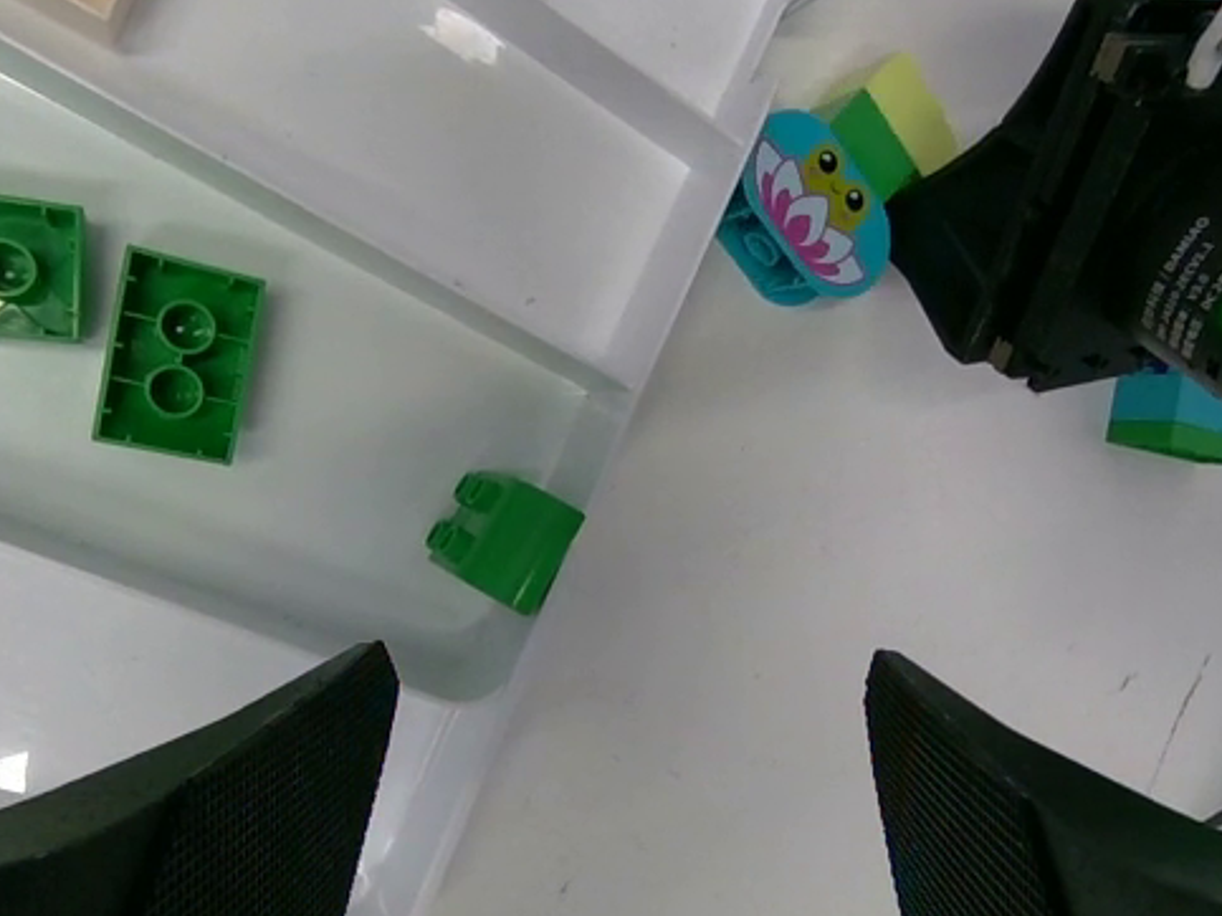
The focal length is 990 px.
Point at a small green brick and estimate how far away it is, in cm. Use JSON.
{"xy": [507, 537], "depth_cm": 26.8}
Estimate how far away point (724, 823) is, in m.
0.363
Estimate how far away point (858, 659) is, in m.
0.380
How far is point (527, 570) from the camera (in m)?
0.263
